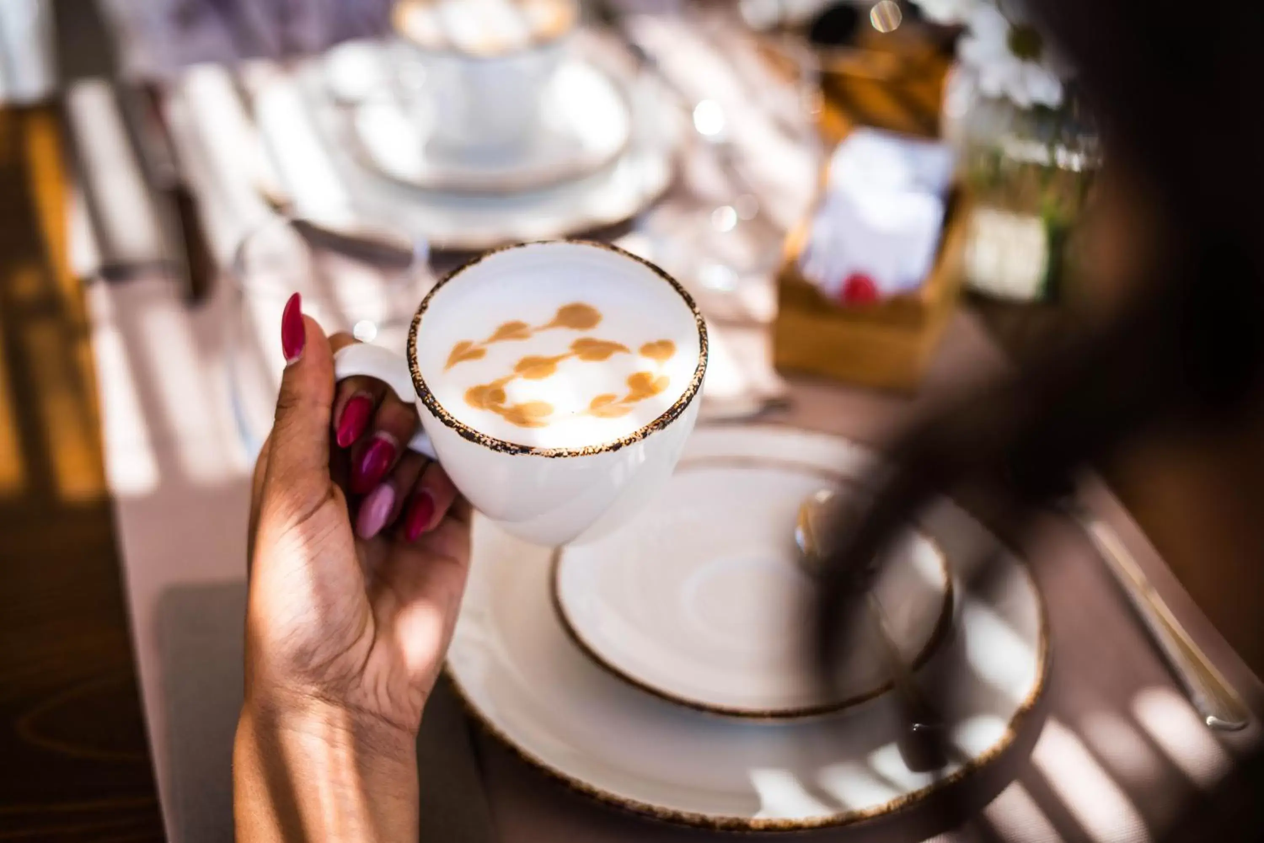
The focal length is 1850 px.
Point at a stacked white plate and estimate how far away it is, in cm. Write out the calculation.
Position in the image: (727, 650)
Opposite edges: (454, 645), (1045, 655)
Span in the image = √((1045 - 454)² + (655 - 645)²) = 591 px
Actual span ≈ 23.3 cm
Depth = focal length · actual span / span in the image = 1850 · 23.3 / 591 = 72.9 cm
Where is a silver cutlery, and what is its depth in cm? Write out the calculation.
Position in the image: (1164, 628)
Opposite edges: (1071, 497), (1238, 729)
Span in the image = √((1238 - 1071)² + (729 - 497)²) = 286 px
Actual span ≈ 11.5 cm
Depth = focal length · actual span / span in the image = 1850 · 11.5 / 286 = 74.4 cm
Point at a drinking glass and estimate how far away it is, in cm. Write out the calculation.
Position in the image: (330, 294)
Opposite edges: (229, 368), (403, 234)
Span in the image = √((403 - 229)² + (368 - 234)²) = 220 px
Actual span ≈ 10.2 cm
Depth = focal length · actual span / span in the image = 1850 · 10.2 / 220 = 85.8 cm
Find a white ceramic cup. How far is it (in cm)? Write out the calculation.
Position in the image: (531, 470)
Opposite edges: (417, 308), (655, 493)
Span in the image = √((655 - 417)² + (493 - 308)²) = 301 px
Actual span ≈ 11.3 cm
Depth = focal length · actual span / span in the image = 1850 · 11.3 / 301 = 69.5 cm
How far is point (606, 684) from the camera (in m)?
0.721
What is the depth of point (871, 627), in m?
0.730
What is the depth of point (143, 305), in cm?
93.9
